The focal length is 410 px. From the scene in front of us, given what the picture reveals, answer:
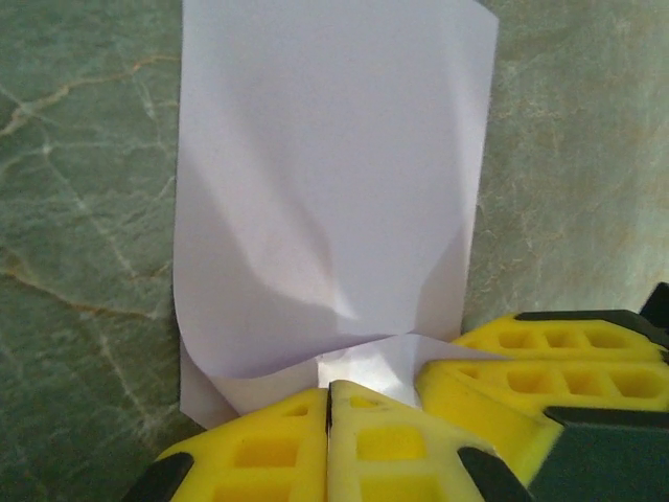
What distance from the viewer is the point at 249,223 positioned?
82mm

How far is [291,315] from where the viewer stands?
9.2 cm

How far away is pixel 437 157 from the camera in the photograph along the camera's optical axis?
4.83 inches

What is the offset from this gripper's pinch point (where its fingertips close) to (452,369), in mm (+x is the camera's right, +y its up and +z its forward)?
(34, 1, 23)

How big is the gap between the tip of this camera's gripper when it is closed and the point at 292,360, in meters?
0.014

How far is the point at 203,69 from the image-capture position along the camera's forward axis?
72mm

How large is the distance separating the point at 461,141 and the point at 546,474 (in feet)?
0.312

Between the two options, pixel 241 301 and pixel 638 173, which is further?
pixel 638 173

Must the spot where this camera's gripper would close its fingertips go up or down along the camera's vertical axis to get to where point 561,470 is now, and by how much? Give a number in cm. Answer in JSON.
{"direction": "down", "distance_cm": 1.7}

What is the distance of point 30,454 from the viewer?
0.201 feet

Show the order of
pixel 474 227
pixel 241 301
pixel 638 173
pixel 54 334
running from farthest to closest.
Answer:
pixel 638 173
pixel 474 227
pixel 241 301
pixel 54 334

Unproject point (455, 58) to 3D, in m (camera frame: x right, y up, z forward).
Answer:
(0.038, 0.058, 0.123)

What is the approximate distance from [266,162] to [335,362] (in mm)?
51

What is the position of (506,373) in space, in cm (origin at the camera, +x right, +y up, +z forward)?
(4.9, -3.4, 11.3)

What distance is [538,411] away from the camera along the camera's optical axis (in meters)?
0.098

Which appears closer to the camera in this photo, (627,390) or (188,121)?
(188,121)

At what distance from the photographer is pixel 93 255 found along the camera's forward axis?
0.210ft

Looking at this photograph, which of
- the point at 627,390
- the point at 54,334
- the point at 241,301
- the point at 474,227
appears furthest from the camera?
the point at 474,227

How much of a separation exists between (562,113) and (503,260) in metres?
0.080

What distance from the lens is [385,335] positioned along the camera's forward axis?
11.5 centimetres

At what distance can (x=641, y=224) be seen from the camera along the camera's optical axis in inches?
12.28

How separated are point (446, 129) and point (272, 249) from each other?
0.071 m

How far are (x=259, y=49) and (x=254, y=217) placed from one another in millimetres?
32

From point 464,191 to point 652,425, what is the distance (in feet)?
0.256

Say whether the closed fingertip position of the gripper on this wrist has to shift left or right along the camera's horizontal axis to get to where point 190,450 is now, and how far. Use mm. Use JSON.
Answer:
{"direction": "left", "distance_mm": 23}

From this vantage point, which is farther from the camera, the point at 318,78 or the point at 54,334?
the point at 318,78

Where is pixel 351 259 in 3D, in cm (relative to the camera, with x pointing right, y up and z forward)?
(0.6, -0.2, 10.3)
